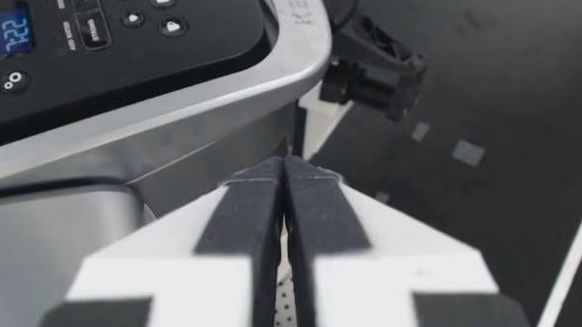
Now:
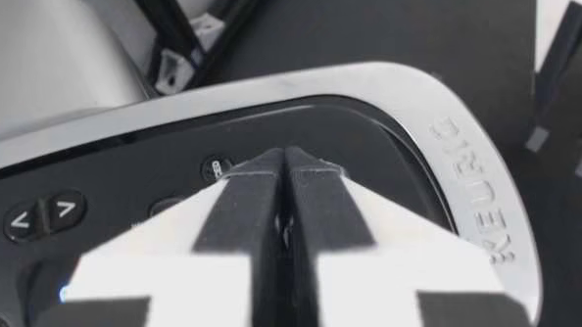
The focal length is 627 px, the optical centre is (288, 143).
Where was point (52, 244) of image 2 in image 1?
out of view
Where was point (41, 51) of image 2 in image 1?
out of view
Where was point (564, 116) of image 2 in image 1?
[439, 123]
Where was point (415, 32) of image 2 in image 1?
hidden
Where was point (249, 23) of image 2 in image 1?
hidden
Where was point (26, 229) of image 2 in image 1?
out of view
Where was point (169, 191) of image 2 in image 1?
out of view
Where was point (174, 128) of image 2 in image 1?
out of view
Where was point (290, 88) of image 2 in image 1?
out of view
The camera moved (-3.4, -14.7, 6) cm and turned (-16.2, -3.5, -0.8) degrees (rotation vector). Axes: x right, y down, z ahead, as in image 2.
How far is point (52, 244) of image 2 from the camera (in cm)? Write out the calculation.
Same point in image 1: out of view, so can't triangulate
Estimated depth ≈ 15.8 cm
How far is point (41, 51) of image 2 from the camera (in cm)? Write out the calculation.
Same point in image 1: out of view, so can't triangulate
Estimated depth ≈ 19.7 cm
